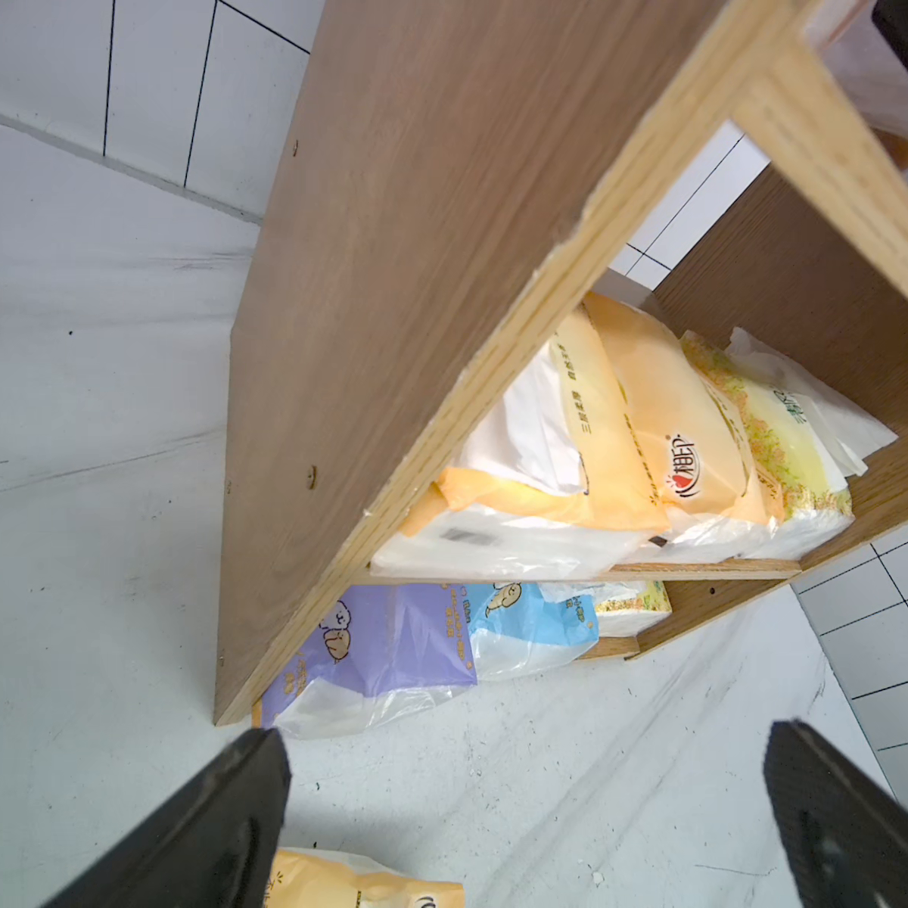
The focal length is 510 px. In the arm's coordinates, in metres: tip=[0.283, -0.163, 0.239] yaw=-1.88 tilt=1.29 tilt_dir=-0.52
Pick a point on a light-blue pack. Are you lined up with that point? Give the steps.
Light-blue pack: at (530, 635)
Spot straight below the gripper: (213, 871)
Offset right in the image ~ 0.127 m
Offset up in the image ~ 0.109 m
Image right, in the arm's axes = (cos(yaw), sin(yaw)) = (cos(-1.88), sin(-1.88)) = (-0.304, -0.953)
Image up, in the arm's axes = (-sin(yaw), cos(yaw)) = (0.953, -0.304)
Move = offset right * image right + offset up * image up = 0.127 * (-0.304, -0.953) + 0.109 * (0.953, -0.304) = (0.065, -0.154) m
New position = tip + move = (0.283, -0.163) + (0.065, -0.154) = (0.348, -0.317) m
Distance to move = sqrt(0.065**2 + (-0.154)**2) = 0.167 m
Lined up (within 0.02 m)? 0.167 >= 0.02, so no
